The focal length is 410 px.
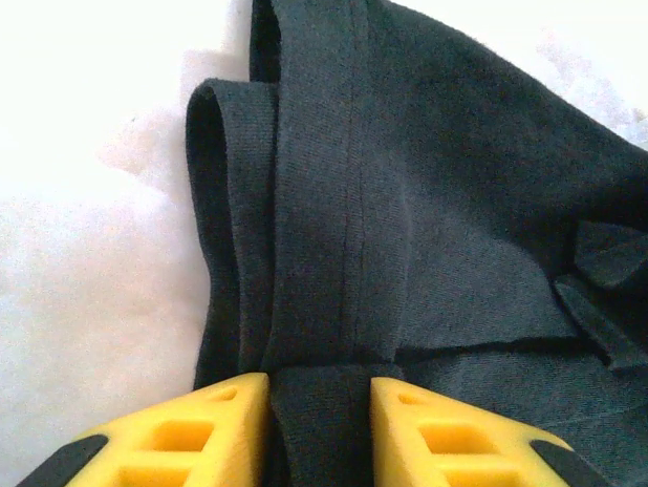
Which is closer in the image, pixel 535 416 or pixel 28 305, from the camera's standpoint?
pixel 28 305

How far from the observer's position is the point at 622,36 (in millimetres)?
211

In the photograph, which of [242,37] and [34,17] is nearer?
[34,17]

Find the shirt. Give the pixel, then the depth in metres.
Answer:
[426, 180], 0.124 metres

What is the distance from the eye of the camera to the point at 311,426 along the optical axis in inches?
3.11

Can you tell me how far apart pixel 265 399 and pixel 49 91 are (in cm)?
7.4

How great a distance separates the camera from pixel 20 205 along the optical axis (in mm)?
73

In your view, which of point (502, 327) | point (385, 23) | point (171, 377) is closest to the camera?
point (171, 377)

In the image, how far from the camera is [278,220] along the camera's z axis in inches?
3.33

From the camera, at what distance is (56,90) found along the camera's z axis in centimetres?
7.7

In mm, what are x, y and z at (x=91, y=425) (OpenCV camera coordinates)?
(-45, 35, 78)

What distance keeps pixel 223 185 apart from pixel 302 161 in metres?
0.019

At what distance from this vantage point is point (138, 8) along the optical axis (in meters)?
0.086

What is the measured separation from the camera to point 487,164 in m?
0.134

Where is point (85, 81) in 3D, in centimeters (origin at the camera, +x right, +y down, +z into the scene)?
(-4.7, -3.2, 8.0)

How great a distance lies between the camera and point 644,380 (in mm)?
160

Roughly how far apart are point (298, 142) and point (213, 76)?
0.029 metres

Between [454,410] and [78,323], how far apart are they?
0.072 metres
